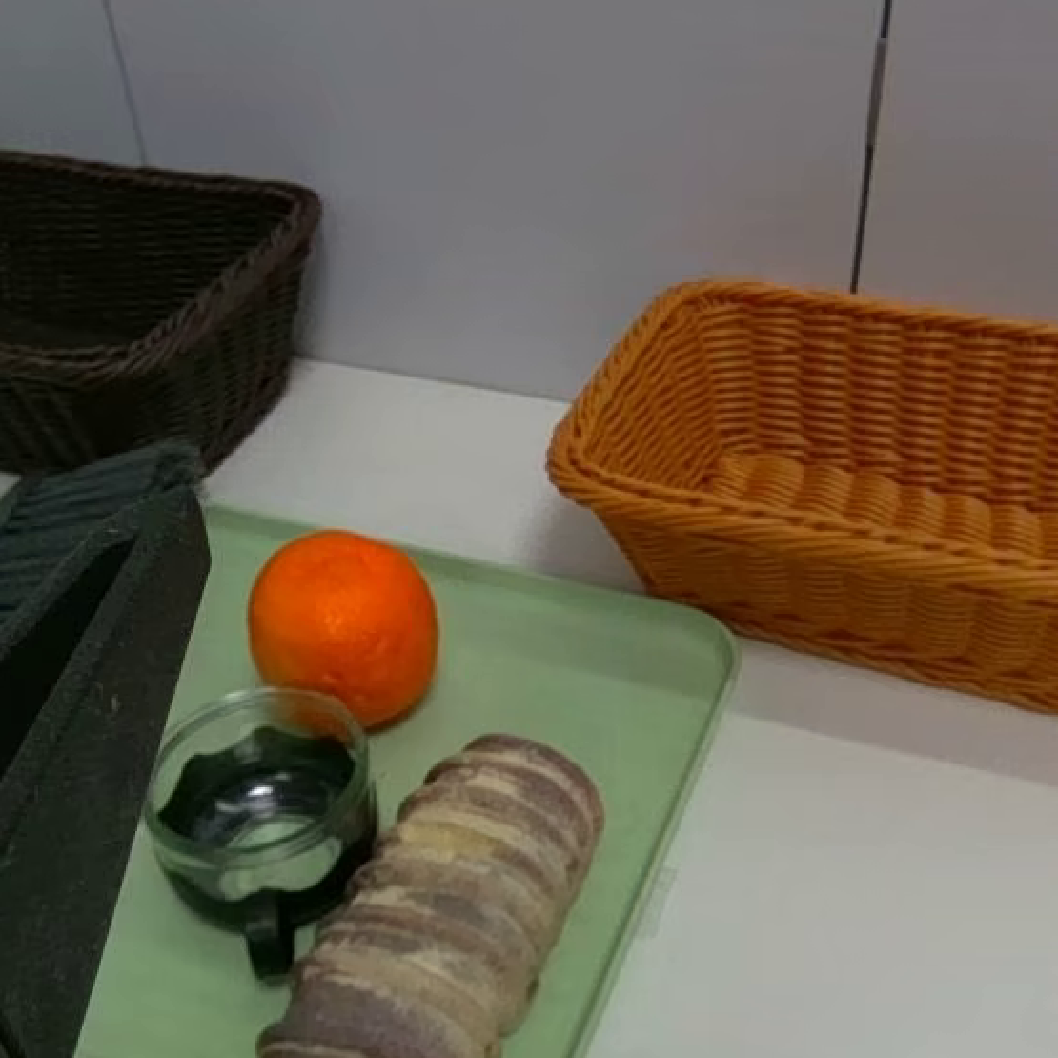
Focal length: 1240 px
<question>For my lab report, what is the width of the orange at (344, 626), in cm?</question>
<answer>Around 7cm across.</answer>
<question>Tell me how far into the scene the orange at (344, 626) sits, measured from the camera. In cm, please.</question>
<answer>I'd say 45cm.</answer>
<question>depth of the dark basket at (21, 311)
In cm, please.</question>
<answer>76cm or so.</answer>
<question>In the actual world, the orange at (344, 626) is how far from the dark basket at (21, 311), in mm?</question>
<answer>439mm</answer>
